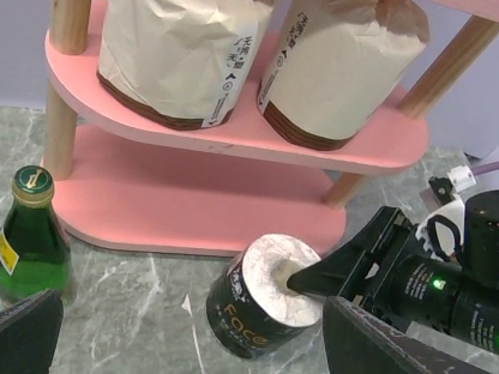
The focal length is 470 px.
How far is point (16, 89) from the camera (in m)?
0.588
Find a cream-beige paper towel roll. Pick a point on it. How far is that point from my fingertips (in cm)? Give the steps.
Where the fingertips would meet: at (189, 305), depth: about 14.9 cm
Cream-beige paper towel roll: at (187, 22), depth: about 29.9 cm
Ahead = object depth - fingertip depth = 29.9 - 14.9 = 15.0 cm
Right of the fingertips: about -0.7 cm
Down from the fingertips: about -16.3 cm
Distance = sqrt(ahead^2 + right^2 + down^2) = sqrt(15.0^2 + (-0.7)^2 + (-16.3)^2) = 22.2 cm
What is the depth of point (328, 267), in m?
0.435
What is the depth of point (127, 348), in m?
0.480
